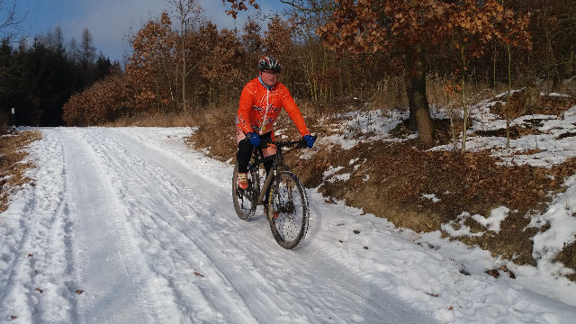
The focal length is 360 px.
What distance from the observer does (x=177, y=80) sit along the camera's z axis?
34000mm

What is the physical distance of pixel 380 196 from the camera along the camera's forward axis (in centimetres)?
624

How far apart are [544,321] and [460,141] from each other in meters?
4.39

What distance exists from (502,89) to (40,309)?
10516 mm

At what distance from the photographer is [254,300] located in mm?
3447

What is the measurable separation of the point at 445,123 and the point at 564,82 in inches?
160

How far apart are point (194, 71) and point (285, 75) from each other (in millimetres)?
19161

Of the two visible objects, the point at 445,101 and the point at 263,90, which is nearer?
the point at 263,90

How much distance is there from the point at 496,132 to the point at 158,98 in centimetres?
3230

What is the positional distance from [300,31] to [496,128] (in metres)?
9.54

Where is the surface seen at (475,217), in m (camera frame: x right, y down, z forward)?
(2.50, 0.74, 4.73)

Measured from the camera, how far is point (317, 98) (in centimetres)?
1631

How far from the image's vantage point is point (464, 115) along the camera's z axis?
6.25 metres

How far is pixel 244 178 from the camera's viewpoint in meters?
5.82

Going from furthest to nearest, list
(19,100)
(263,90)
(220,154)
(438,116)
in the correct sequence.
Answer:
1. (19,100)
2. (220,154)
3. (438,116)
4. (263,90)

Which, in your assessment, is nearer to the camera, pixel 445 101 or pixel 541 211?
pixel 541 211

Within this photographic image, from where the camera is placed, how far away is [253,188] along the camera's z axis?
5.68 meters

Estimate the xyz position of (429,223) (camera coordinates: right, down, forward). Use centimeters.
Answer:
(204, 89, 512)

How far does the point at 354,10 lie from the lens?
17.0ft

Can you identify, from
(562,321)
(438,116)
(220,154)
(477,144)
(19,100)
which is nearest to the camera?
(562,321)

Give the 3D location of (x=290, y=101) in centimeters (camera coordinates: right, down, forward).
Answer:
(3, -91, 534)

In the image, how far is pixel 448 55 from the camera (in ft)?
21.3

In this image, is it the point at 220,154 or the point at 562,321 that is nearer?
the point at 562,321
